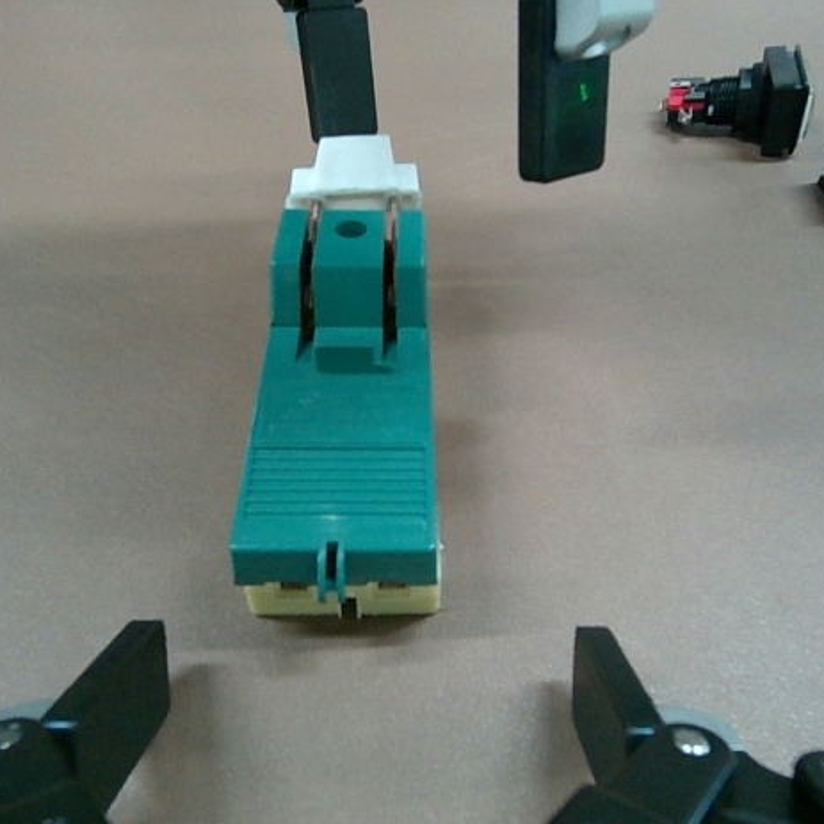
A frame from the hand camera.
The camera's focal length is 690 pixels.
Hey, is the load switch at pixel <342, 451> within 9 cm of your fingertips right now? True or false?
Answer: True
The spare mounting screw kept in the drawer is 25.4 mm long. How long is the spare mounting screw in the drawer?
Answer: The spare mounting screw is 25.4 mm long.
Give the along-axis distance from the fingertip plane to the white lever at pixel <353, 168>.
Answer: 5.5 cm or so.
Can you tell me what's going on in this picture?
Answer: A teal knife switch with a white handle lies on a brownish table, with black gripper fingers at the top and bottom of the view and a black push-button component off to the upper right.
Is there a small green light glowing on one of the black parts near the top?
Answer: Yes, there is.
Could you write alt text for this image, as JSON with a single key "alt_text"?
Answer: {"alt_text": "Teal and cream knife switch with a white handle on a brown tabletop, surrounded by black robotic gripper fingers"}
